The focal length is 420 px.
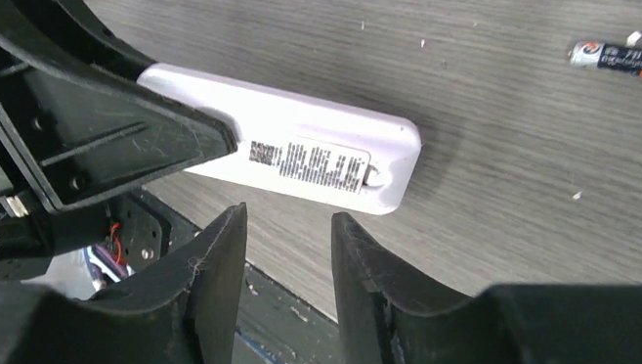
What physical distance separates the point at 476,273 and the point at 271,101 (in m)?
0.129

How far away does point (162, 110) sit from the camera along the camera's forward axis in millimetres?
170

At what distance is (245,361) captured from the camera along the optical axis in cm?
32.4

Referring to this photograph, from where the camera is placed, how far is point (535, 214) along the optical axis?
0.191 metres

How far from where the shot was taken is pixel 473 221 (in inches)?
8.16

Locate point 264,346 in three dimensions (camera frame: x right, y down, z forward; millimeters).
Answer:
(-43, 122, 313)

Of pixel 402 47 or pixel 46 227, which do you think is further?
pixel 46 227

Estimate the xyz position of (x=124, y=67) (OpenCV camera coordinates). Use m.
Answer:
(-0.093, -0.054, 0.193)

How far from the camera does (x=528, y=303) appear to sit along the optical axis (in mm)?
35

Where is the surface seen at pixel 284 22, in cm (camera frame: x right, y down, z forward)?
(-2.2, -9.5, 24.9)

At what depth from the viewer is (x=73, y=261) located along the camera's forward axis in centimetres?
47.3

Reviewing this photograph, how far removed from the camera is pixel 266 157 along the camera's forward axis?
188 millimetres

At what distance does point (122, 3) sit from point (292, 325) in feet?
0.966

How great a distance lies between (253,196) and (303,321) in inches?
3.58

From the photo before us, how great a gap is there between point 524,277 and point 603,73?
9.2 cm

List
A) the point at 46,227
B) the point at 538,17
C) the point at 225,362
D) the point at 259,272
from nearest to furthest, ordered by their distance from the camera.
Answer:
the point at 225,362, the point at 538,17, the point at 259,272, the point at 46,227

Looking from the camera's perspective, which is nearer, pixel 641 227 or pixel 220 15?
pixel 641 227

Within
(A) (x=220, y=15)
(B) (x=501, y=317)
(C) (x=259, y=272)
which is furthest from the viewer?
(C) (x=259, y=272)

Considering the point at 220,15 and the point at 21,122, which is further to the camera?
the point at 220,15

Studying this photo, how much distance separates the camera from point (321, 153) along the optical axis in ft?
0.613

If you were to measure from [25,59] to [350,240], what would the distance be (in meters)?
0.141

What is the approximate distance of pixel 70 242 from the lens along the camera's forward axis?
36.0 centimetres

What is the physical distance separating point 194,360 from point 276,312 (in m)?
0.233
